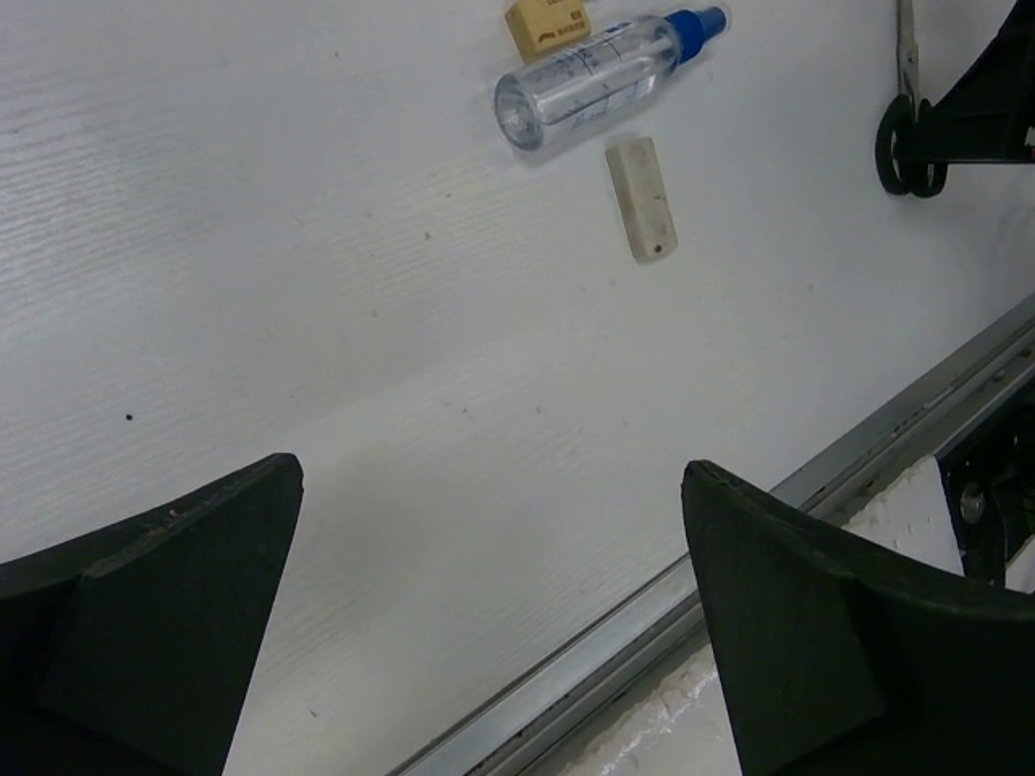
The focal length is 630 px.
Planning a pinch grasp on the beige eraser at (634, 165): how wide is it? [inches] 0.9 in
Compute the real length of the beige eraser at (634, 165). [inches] 2.2 in
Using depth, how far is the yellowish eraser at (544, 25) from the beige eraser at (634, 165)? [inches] 2.8 in
